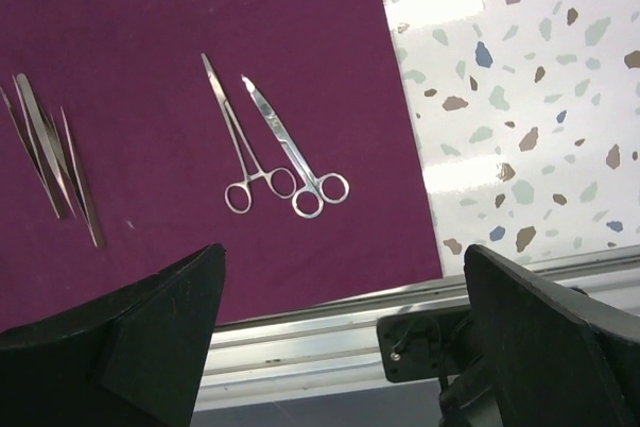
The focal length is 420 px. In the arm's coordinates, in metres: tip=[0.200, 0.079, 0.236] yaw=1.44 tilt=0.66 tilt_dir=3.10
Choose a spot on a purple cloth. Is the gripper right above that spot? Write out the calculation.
Purple cloth: at (109, 26)
Where the gripper would land: (366, 169)
Gap right in the picture ≈ -0.216 m
Gap up in the picture ≈ 0.123 m
Picture right, in the arm's axes = (cos(yaw), sin(yaw)) = (cos(1.44), sin(1.44)) = (0.130, 0.991)
Picture up, in the arm's axes = (-sin(yaw), cos(yaw)) = (-0.991, 0.130)
Move = gap right * picture right + gap up * picture up = -0.216 * (0.130, 0.991) + 0.123 * (-0.991, 0.130) = (-0.150, -0.198) m
Target = tip + move = (0.200, 0.079) + (-0.150, -0.198) = (0.050, -0.119) m
Distance to move = sqrt((-0.150)^2 + (-0.198)^2) = 0.248 m
Lined up (within 0.02 m)? 0.248 >= 0.02, so no
